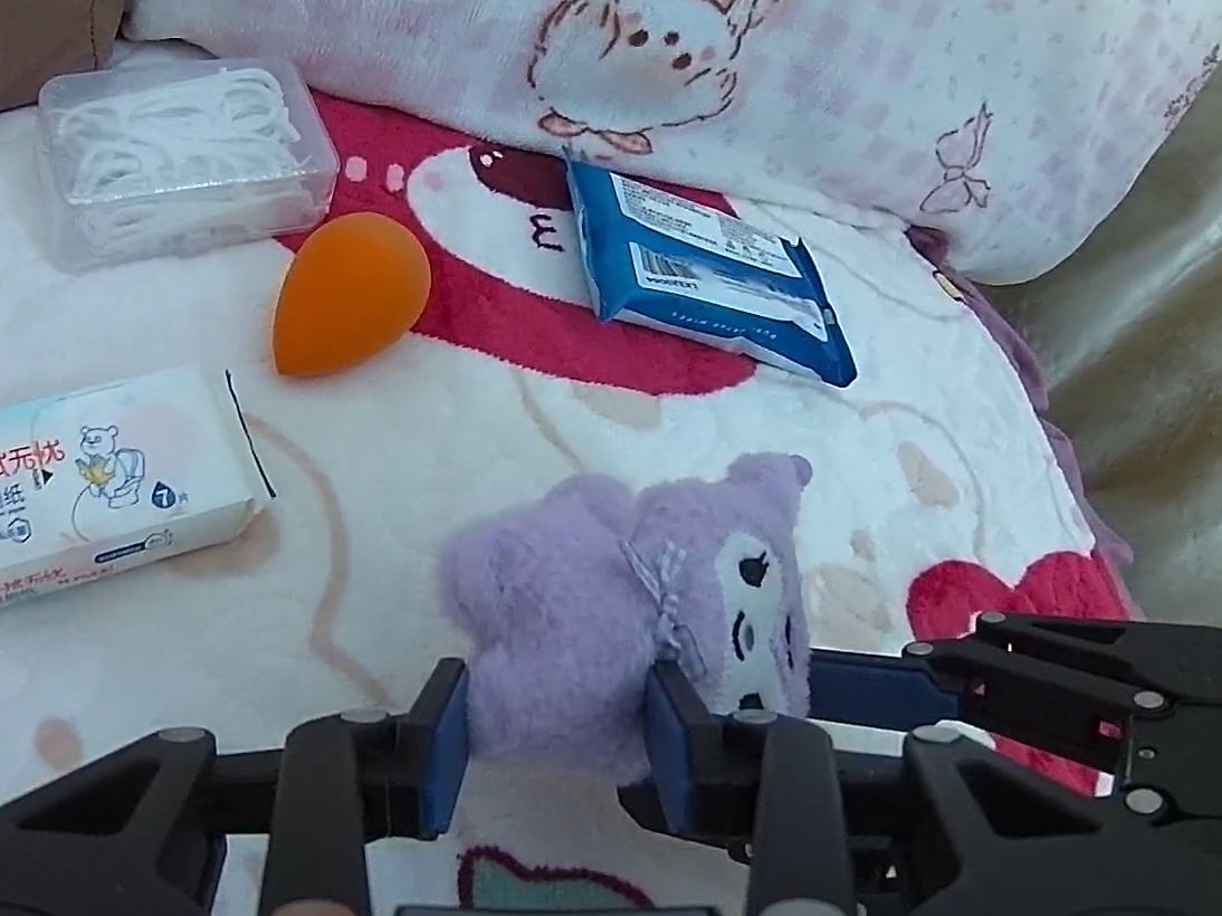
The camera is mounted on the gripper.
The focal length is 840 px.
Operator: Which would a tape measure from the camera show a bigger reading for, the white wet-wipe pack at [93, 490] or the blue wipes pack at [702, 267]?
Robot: the blue wipes pack
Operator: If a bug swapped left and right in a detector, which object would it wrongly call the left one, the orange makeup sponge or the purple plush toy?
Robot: the purple plush toy
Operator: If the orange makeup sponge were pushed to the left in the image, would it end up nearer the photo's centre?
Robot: no
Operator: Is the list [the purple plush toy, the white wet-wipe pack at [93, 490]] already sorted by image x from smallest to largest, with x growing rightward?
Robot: no
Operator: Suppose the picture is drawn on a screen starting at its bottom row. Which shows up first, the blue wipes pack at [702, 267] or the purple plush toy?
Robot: the purple plush toy
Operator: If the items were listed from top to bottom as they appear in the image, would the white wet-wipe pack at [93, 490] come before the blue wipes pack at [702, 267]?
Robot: no
